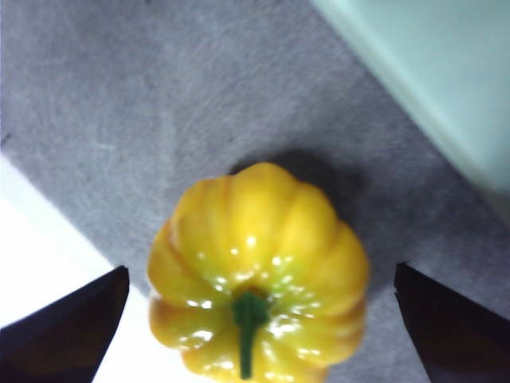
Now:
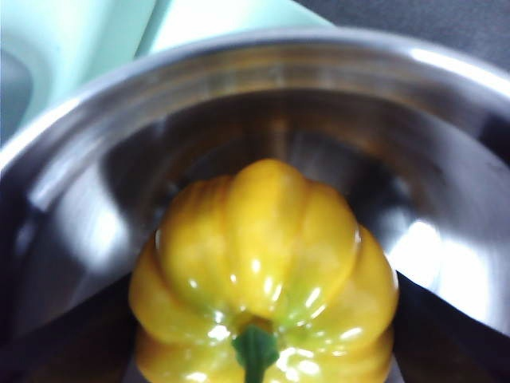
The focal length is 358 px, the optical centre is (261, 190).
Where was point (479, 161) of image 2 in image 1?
out of view
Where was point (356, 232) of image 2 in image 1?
moved
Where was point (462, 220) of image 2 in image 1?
out of view
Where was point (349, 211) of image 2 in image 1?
moved
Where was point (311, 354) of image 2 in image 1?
moved
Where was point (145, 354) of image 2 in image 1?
moved
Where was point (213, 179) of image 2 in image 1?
moved
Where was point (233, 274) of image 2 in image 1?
moved
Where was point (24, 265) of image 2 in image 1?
out of view
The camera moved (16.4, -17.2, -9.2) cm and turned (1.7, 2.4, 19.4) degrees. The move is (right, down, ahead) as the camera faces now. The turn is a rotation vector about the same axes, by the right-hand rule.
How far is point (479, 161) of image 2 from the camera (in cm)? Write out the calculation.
In image 1: out of view, so can't triangulate
Depth by eye ~ 12.7 cm
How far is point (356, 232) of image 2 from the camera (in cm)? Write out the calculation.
In image 1: it moved, so can't triangulate
Depth by eye ~ 9.9 cm
